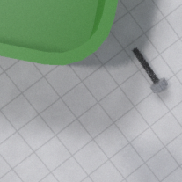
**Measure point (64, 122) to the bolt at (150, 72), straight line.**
Approx. 81 millimetres

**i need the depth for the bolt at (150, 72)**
Approx. 281 millimetres

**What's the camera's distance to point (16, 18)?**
Approx. 276 millimetres

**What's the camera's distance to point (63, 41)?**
Approx. 280 millimetres

